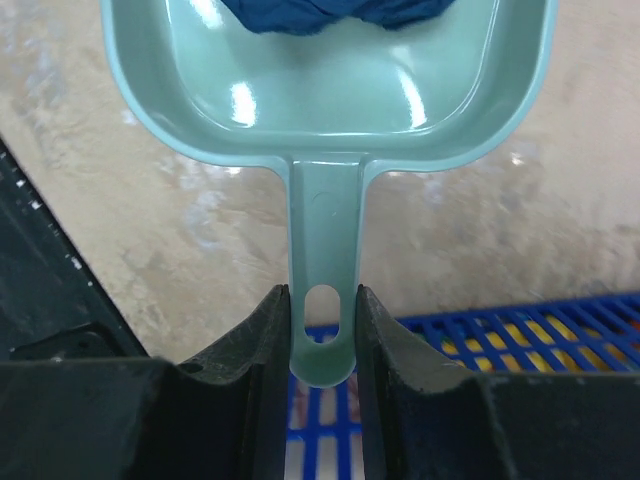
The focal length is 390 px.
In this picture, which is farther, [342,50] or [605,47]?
[605,47]

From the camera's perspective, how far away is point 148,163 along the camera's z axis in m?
0.227

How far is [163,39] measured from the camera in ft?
0.422

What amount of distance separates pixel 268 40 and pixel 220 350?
9.9 centimetres

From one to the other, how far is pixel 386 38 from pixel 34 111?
19.6 centimetres

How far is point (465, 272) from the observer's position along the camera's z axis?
0.276 metres

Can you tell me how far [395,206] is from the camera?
0.249 metres

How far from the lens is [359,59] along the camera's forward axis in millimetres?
130

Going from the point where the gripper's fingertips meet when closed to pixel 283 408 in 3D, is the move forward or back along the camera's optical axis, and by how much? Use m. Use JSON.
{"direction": "back", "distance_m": 0.043}

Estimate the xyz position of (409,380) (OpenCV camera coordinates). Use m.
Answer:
(0.013, 0.022, 0.064)

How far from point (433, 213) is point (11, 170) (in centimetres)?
25.2

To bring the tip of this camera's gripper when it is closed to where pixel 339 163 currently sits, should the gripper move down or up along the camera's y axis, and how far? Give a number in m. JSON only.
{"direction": "up", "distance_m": 0.043}

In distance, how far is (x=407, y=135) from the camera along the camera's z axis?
138mm

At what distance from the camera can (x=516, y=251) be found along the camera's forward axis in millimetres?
270

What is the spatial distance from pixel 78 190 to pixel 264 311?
0.607ft

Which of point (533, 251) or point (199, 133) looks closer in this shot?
point (199, 133)

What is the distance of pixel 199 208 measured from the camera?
24.2 centimetres

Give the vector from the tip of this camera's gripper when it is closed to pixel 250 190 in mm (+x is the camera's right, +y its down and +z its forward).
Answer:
(-46, -52, 90)

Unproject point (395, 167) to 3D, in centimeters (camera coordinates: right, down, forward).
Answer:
(2.0, -2.4, 11.8)

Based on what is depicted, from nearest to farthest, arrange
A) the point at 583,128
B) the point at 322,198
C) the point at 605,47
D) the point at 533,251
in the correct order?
1. the point at 322,198
2. the point at 605,47
3. the point at 583,128
4. the point at 533,251

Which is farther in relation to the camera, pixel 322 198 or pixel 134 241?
pixel 134 241

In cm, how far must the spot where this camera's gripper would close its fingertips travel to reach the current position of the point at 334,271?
1.7

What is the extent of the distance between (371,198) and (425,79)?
0.117m

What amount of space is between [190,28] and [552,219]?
24.1 cm

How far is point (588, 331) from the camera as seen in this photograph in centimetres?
25.6

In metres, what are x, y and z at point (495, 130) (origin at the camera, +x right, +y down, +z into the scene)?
(0.051, -0.035, 0.118)

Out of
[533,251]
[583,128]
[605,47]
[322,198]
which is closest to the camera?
[322,198]
